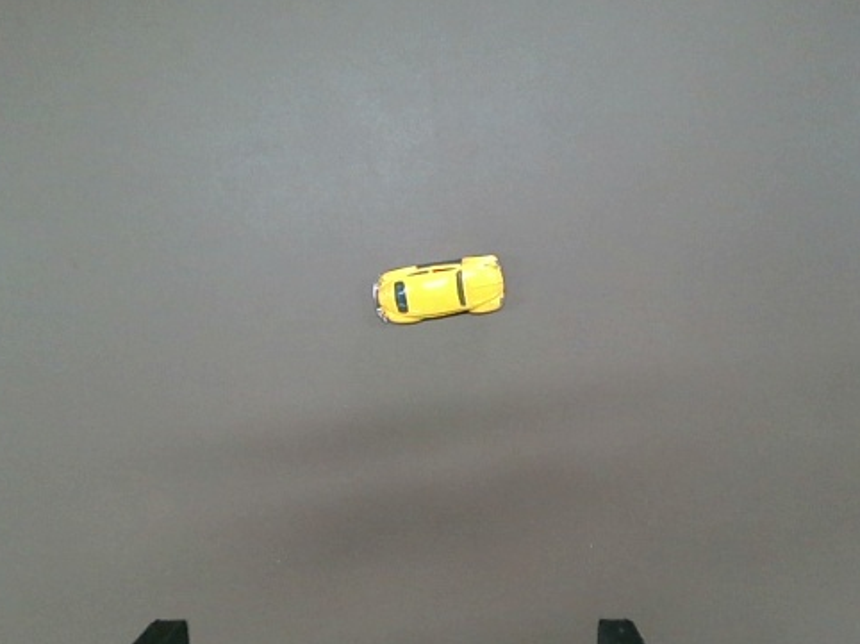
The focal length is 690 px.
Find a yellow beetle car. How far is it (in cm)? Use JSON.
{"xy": [439, 289], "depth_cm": 56.8}
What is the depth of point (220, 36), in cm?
55.4
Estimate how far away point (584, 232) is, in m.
0.59
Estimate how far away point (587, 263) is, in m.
0.60
